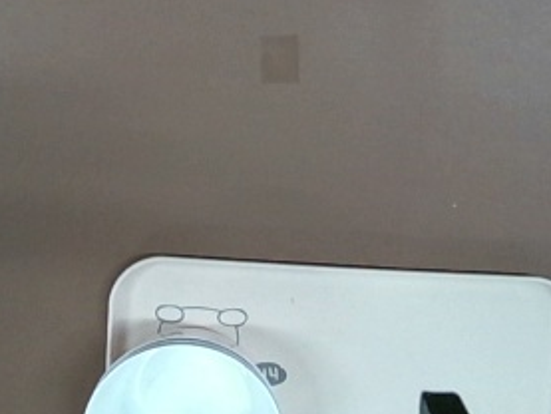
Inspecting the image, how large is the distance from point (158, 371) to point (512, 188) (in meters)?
0.255

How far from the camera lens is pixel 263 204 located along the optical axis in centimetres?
49.9

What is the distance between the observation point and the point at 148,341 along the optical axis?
0.513m

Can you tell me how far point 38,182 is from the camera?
487 mm

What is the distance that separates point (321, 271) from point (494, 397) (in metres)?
0.145

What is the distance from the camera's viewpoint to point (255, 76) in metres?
0.481

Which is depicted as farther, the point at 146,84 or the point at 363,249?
the point at 363,249

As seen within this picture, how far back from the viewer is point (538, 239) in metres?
0.514

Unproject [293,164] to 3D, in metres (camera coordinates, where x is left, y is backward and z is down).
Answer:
(-0.011, -0.494, -0.028)

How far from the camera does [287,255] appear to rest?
0.507 m

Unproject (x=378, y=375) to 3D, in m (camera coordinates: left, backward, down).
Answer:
(-0.067, -0.526, 0.109)

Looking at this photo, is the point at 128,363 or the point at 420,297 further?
the point at 420,297

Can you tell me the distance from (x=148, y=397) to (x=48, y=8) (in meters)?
0.253

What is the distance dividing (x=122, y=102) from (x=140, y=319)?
141 mm

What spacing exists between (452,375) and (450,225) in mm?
100

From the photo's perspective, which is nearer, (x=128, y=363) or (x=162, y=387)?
(x=128, y=363)

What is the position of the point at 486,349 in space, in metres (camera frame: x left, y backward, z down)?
(-0.138, -0.526, 0.092)

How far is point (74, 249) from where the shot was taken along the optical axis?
49.8 cm

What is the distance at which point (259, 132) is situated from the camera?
488 millimetres

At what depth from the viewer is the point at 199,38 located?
18.64 inches

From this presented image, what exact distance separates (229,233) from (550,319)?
21.8 centimetres
